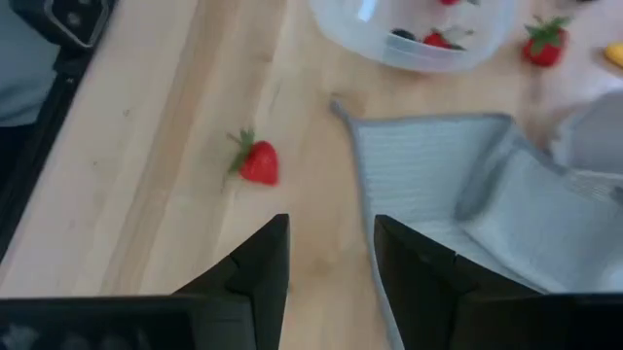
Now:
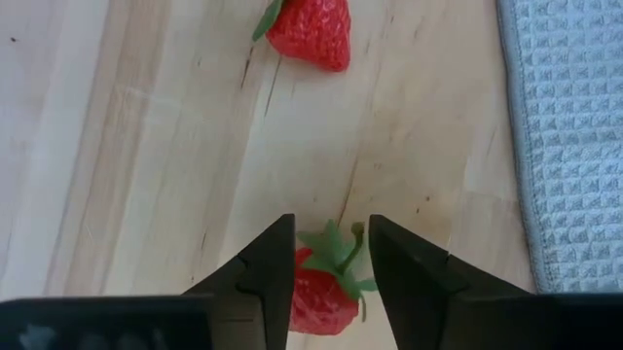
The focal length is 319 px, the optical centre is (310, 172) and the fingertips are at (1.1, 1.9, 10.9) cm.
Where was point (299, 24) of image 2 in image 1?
[253, 165]
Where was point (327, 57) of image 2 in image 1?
[267, 180]
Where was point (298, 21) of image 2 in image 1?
[253, 164]
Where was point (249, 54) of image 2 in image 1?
[226, 176]
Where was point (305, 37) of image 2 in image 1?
[255, 172]
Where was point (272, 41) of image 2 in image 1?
[239, 171]
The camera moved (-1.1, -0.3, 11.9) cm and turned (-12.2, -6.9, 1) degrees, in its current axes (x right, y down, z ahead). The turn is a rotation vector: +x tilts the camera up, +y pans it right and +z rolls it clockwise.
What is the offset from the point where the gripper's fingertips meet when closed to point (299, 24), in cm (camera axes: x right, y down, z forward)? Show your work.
Same point in image 1: (253, 165)
Lens distortion: small
Without the rotation = (253, 165) rotated by (12.2, 6.9, -1) degrees = (290, 97)
Parallax in y = 97 − 24 = 73 px
Pixels from centre = 97 − 172 = -75 px
Depth = (focal length × move down − pixels from centre × move ahead) ÷ parallax = (319 × (-0.3) − (-75) × 11.9) ÷ 73 = (-95.7 − (-892.5)) ÷ 73 = 796.8 ÷ 73 = 10.9 cm
Right of the camera = (x − centre x) × depth ÷ focal length = (299 − 310) × 10.9 ÷ 319 = -0.4 cm
Down from the camera = (y − centre y) × depth ÷ focal length = (24 − 172) × 10.9 ÷ 319 = -5.1 cm
From the fingertips = (right, down, depth) − fingertips = (-0.4, -5.1, 10.9) − (1.1, 1.9, 10.9) = (-1.5, -7.0, 0.0) cm
Between the fingers? no
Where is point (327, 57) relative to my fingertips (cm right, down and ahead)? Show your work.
Same point in image 1: (267, 180)
Lens distortion: small
Without the rotation = (267, 180) rotated by (12.2, 6.9, -1) degrees = (305, 112)
Parallax in y = 112 − 57 = 55 px
Pixels from centre = 112 − 172 = -60 px
Depth = (focal length × move down − pixels from centre × move ahead) ÷ parallax = (319 × (-0.3) − (-60) × 11.9) ÷ 55 = (-95.7 − (-714)) ÷ 55 = 618.3 ÷ 55 = 11.2 cm
Right of the camera = (x − centre x) × depth ÷ focal length = (327 − 310) × 11.2 ÷ 319 = 0.6 cm
Down from the camera = (y − centre y) × depth ÷ focal length = (57 − 172) × 11.2 ÷ 319 = -4.0 cm
From the fingertips = (right, down, depth) − fingertips = (0.6, -4.0, 11.2) − (1.1, 1.9, 10.9) = (-0.5, -5.9, 0.3) cm
Between the fingers? no
